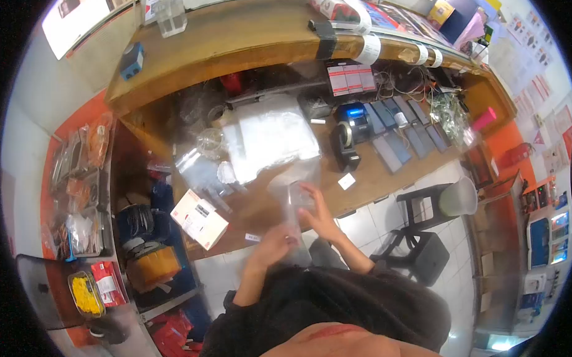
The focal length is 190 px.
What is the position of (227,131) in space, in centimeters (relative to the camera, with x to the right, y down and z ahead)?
(-21.5, -17.2, 66.8)

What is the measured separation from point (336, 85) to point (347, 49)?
12.62 inches

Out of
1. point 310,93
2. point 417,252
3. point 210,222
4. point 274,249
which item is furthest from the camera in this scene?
point 417,252

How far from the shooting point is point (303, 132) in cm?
66.7

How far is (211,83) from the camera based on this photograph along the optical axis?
2.156ft

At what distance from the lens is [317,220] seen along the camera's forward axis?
0.408 meters

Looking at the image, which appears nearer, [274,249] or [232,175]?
[274,249]

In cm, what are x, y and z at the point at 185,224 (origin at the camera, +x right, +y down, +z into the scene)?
(-30.8, 14.1, 51.6)

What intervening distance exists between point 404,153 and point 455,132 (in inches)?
21.36

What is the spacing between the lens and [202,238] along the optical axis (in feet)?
1.674

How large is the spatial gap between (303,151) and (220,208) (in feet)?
1.146

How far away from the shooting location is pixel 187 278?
1.119 m

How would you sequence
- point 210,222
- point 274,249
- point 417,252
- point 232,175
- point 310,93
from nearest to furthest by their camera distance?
point 274,249, point 210,222, point 232,175, point 310,93, point 417,252

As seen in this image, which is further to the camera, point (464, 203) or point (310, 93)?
point (464, 203)

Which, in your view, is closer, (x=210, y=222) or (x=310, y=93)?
(x=210, y=222)

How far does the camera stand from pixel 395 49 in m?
0.399

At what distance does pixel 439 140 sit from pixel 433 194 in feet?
1.589

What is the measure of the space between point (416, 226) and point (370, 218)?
16.82 inches

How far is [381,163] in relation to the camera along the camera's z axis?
711 millimetres

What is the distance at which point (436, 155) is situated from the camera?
0.745 meters

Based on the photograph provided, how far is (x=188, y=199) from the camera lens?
0.540 metres

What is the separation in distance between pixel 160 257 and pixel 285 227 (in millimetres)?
1203

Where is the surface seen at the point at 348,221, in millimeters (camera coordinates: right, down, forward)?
(521, 367, 1521)
